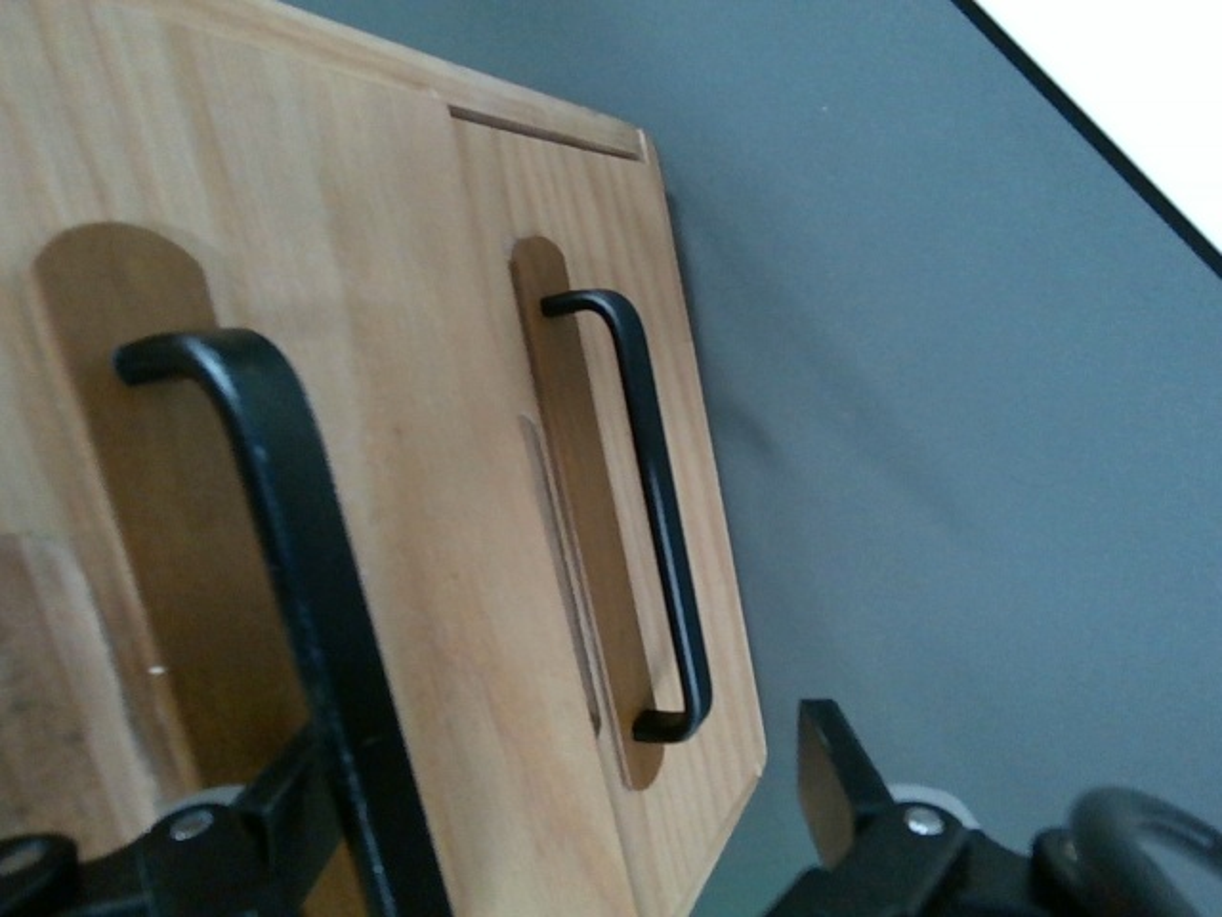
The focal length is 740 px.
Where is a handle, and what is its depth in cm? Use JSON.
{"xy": [252, 386], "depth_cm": 11.0}
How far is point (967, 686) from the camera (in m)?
0.36
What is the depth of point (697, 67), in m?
0.34
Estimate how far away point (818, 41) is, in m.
0.32
